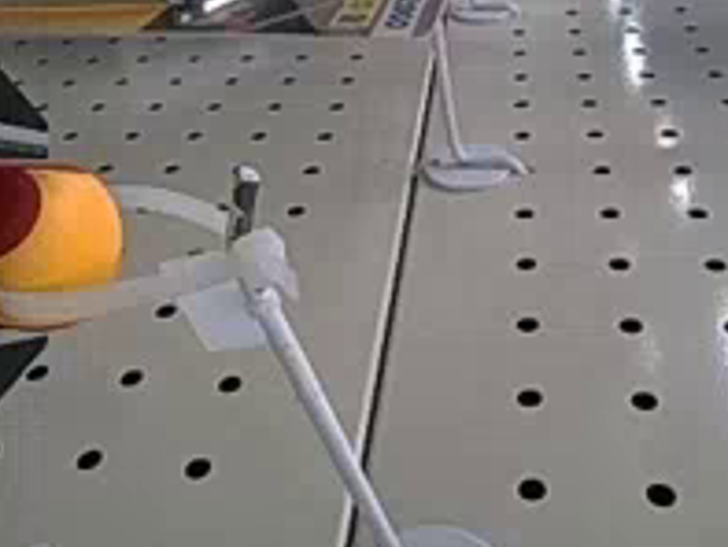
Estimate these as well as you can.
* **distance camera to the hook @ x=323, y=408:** 14.2 cm
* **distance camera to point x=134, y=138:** 34.9 cm
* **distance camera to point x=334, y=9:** 22.7 cm
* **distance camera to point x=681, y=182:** 28.5 cm
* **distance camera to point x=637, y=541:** 17.4 cm
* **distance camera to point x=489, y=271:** 25.5 cm
